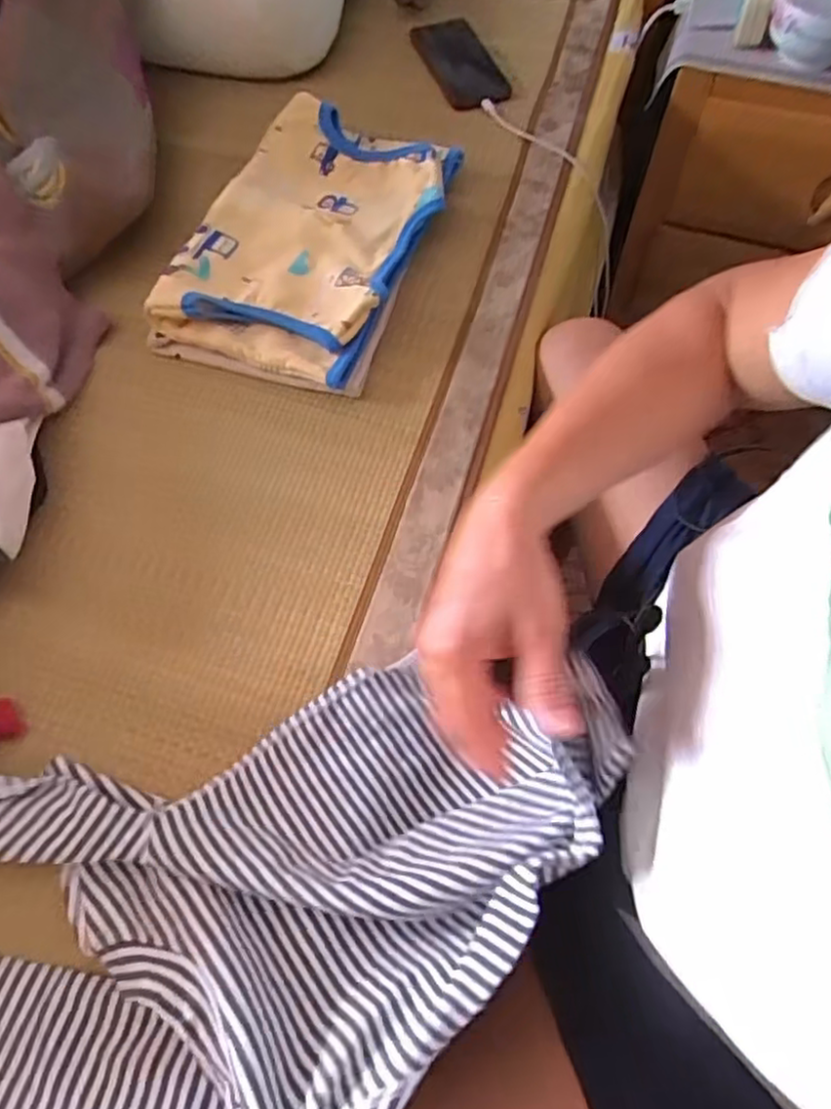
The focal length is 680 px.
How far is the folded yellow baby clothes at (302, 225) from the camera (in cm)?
68.3
